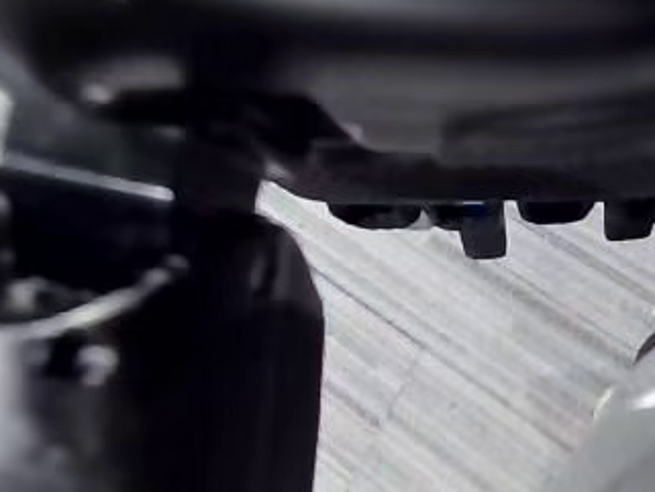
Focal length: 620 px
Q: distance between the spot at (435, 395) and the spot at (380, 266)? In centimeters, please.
17.5
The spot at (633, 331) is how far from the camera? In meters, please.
0.585
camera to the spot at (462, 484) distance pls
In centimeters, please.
70.1
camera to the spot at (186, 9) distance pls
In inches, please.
2.2
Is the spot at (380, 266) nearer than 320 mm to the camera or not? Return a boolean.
false
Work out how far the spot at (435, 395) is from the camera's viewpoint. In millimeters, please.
726
